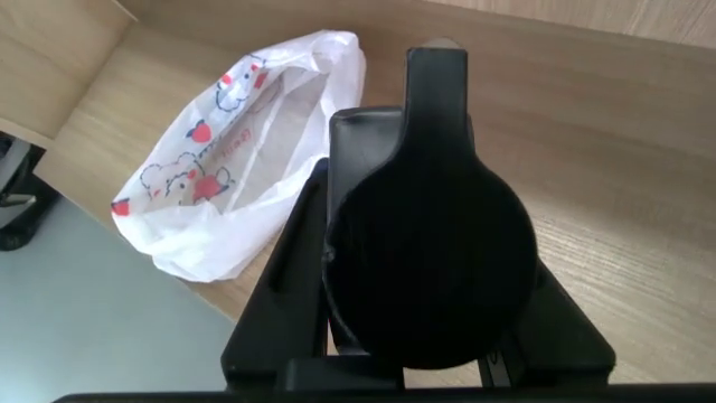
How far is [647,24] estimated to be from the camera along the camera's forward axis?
35.4 centimetres

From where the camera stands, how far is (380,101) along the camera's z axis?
1.513 feet

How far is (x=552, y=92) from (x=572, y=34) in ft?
0.24

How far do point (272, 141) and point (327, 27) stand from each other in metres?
0.19

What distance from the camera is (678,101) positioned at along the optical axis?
0.36 meters

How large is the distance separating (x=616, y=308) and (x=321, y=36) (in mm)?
404

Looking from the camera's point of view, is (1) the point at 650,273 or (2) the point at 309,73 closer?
(1) the point at 650,273

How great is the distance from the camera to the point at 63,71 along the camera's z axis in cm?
62.9

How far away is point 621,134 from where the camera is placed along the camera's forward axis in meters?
0.36

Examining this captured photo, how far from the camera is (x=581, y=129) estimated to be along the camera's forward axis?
0.38m

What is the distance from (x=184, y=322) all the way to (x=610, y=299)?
4.222 ft

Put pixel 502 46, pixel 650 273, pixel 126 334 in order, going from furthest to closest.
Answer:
pixel 126 334 → pixel 502 46 → pixel 650 273

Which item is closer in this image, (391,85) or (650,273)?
(650,273)

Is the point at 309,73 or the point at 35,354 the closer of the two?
the point at 309,73

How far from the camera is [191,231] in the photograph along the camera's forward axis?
37.5 cm

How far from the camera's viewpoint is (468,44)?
1.468ft

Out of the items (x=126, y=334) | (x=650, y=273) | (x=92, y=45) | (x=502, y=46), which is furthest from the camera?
(x=126, y=334)

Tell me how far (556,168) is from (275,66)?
34.3 centimetres

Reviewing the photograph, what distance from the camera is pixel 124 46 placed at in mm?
667

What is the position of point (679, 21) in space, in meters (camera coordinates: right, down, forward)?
(0.296, -0.165, 0.339)

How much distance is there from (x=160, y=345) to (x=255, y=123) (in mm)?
1092

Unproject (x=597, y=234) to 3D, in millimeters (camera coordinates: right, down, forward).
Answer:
(221, 32, 339)

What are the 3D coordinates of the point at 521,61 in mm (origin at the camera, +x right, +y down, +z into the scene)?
(186, -159, 418)
